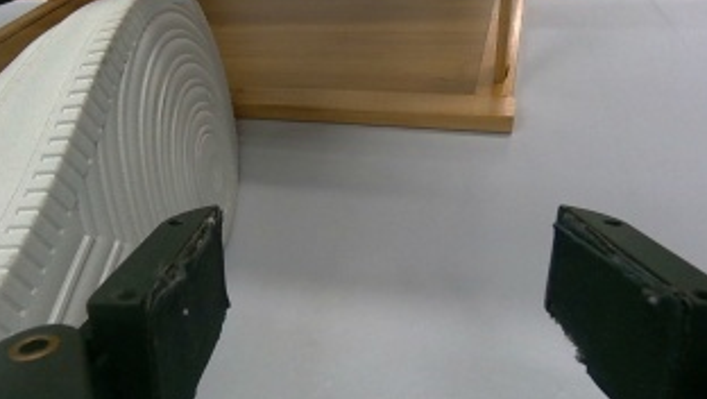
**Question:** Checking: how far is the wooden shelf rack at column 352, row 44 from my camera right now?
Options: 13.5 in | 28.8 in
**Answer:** 13.5 in

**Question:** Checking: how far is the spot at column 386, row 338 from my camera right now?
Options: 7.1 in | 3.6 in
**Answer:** 7.1 in

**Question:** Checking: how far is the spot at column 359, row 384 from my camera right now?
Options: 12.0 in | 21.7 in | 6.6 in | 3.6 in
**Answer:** 6.6 in

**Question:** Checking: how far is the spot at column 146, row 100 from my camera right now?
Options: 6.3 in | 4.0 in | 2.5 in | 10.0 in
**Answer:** 6.3 in

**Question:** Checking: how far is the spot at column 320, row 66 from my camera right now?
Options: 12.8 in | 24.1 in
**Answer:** 12.8 in

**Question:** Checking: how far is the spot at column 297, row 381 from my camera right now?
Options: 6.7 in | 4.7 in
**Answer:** 6.7 in

